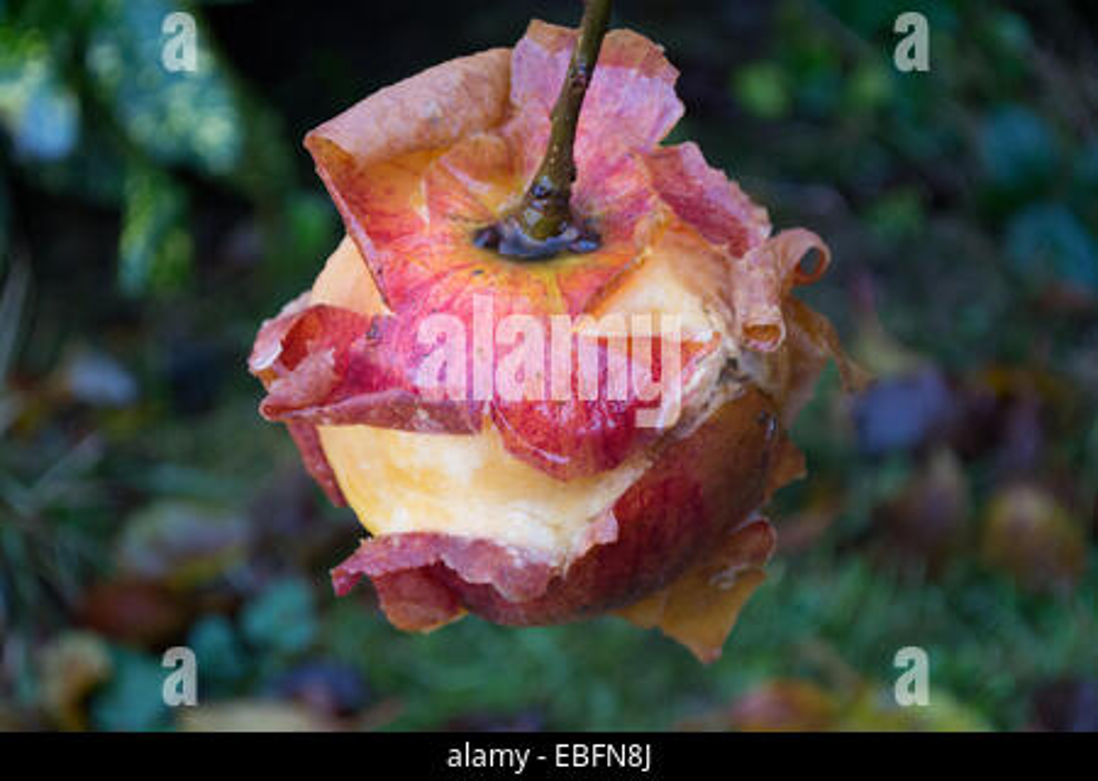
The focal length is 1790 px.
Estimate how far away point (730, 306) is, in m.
0.230
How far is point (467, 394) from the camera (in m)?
0.217
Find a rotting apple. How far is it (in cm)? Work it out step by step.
Location: (547, 452)
Edge pixels: (455, 62), (699, 657)
Span in pixels = sqrt((699 - 455)^2 + (657 - 62)^2) = 643 px
Real span ≈ 8.2 cm
Depth = focal length * real span / span in pixels = 1790 * 8.2 / 643 = 22.8 cm
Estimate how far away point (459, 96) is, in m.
0.231
